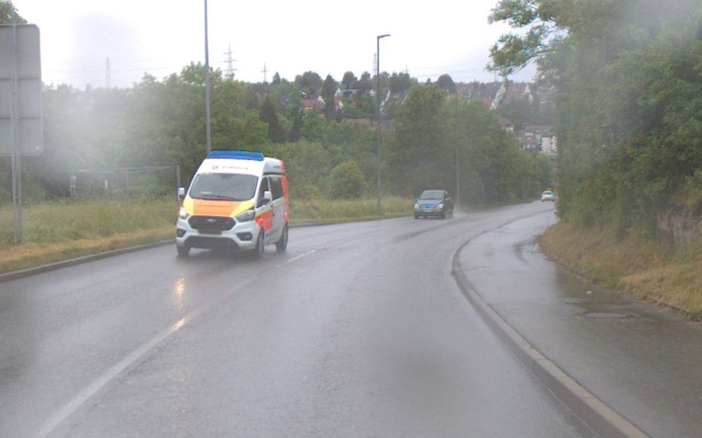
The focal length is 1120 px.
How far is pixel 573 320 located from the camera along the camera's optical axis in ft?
43.8

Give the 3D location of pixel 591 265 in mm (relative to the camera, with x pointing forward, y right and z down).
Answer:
(21262, 4494, 832)

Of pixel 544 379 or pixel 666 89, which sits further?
pixel 666 89

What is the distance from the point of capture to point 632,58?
67.9ft

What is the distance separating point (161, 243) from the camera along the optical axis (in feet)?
94.4

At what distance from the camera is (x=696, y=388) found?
8627 millimetres

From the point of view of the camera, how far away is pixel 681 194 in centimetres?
2024

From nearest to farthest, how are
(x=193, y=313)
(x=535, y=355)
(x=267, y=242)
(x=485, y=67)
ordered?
(x=535, y=355) → (x=193, y=313) → (x=267, y=242) → (x=485, y=67)

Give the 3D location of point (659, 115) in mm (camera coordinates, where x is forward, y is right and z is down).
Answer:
(22085, 5993, -1933)

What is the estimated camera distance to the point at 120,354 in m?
10.5

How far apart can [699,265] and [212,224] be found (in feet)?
42.3

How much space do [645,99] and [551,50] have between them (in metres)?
17.0

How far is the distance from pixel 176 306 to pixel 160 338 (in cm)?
333

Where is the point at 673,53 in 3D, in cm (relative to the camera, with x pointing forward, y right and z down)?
(2049, 579, -286)

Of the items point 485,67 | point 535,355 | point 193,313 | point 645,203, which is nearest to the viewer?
point 535,355

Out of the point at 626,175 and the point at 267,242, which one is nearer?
the point at 626,175

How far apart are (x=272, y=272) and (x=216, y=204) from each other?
15.1ft

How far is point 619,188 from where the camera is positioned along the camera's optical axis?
922 inches

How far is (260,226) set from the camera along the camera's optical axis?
2610cm

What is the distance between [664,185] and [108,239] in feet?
42.8

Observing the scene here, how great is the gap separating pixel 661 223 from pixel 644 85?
241 cm

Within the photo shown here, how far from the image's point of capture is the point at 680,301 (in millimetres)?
14724

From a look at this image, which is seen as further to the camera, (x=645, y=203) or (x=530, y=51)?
(x=530, y=51)
